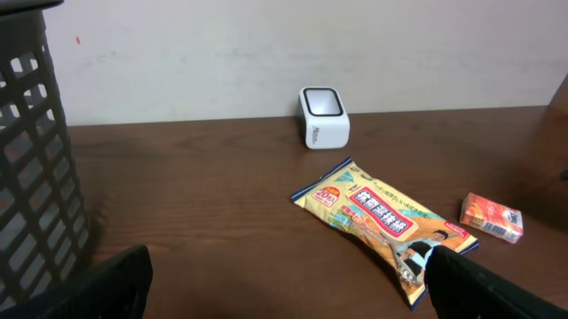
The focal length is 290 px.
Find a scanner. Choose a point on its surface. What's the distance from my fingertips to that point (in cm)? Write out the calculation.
Where the fingertips would meet: pixel (284, 261), depth ≈ 9.5 cm
Scanner: pixel (323, 117), depth ≈ 54.5 cm
Ahead = object depth - fingertip depth = 54.5 - 9.5 = 45.0 cm
Right of the fingertips ≈ 6.9 cm
Down from the fingertips ≈ -11.4 cm
Straight-line distance = √(ahead² + right² + down²) = √(45.0² + 6.9² + (-11.4)²) = 46.9 cm
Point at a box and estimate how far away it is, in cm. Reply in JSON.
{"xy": [491, 217], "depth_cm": 41.2}
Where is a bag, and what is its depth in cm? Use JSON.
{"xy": [382, 221], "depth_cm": 37.6}
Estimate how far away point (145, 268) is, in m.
0.093
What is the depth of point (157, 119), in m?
0.616
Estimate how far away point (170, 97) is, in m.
0.597
